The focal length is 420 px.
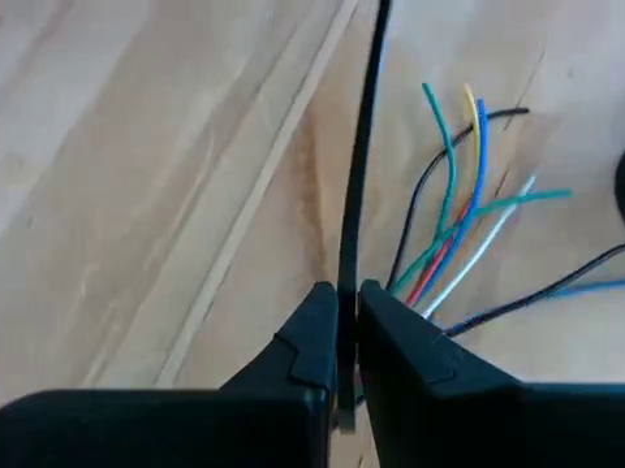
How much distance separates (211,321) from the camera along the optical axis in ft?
0.525

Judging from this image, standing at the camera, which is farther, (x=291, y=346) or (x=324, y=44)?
(x=324, y=44)

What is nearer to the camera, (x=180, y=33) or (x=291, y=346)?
(x=291, y=346)

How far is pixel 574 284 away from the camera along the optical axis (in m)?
0.162

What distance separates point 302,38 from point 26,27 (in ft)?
0.434

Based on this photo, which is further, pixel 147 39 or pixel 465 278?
pixel 147 39

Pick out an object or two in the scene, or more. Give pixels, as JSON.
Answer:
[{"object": "ziptie", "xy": [360, 169]}]

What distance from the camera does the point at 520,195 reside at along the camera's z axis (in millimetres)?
173

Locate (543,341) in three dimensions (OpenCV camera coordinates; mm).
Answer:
(86, 40, 155)

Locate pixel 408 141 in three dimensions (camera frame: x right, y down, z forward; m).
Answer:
(0.041, -0.040, 0.181)

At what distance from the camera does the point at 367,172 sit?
173mm

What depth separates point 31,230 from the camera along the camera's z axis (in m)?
0.172

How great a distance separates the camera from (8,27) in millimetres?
202

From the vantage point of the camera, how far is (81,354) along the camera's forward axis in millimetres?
157

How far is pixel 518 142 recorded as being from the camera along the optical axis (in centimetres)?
18.0

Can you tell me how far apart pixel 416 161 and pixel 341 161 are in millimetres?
31

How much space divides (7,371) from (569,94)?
0.256 meters
